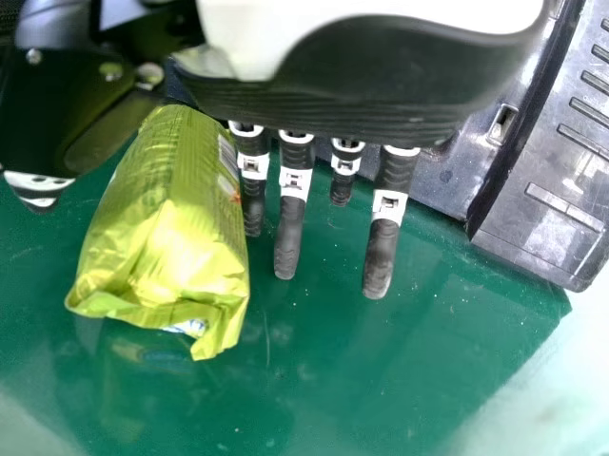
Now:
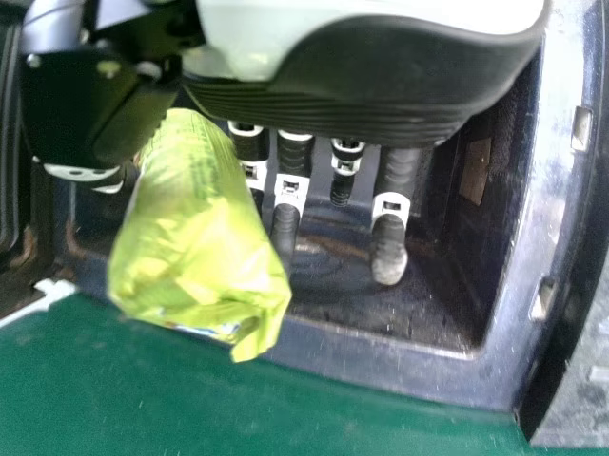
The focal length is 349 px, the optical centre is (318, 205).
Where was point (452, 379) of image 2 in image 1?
[419, 175]
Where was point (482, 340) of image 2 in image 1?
[448, 146]
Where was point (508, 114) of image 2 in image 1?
out of view
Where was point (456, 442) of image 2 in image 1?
[413, 227]
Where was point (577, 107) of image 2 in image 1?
out of view
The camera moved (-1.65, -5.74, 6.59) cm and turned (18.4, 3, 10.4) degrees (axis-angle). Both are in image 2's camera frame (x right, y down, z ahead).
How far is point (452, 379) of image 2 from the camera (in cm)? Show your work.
Same point in image 1: (419, 175)
Lens distortion: too large to triangulate
Estimated depth ~ 18.1 cm
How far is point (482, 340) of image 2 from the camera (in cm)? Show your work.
Same point in image 1: (448, 146)
Lens distortion: too large to triangulate
Estimated depth ~ 17.7 cm
